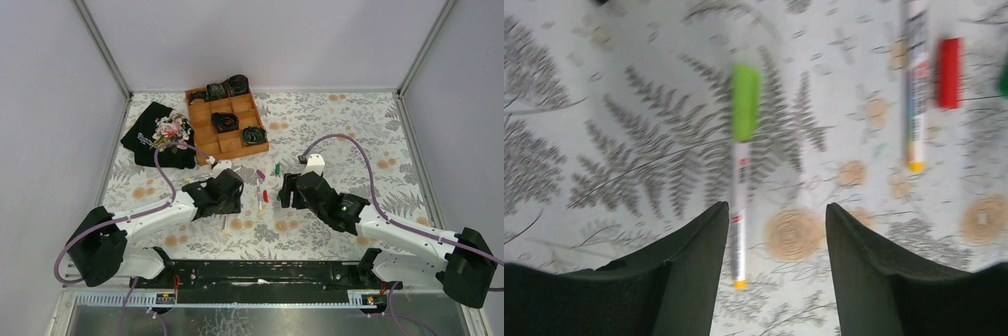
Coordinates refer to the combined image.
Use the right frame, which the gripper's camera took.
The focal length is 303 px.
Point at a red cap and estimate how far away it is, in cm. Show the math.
Pixel: (949, 72)
Opposite edges: (949, 39), (949, 108)
Size in the image = 108 - 39 = 69 px
Real size: about 4.0 cm
Distance = focal length * real size / size in the image = 303 * 4.0 / 69 = 17.6 cm
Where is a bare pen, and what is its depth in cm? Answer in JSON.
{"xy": [915, 105], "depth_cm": 18.8}
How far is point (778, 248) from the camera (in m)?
0.207
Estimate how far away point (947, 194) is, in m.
0.214
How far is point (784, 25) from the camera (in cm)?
16.4
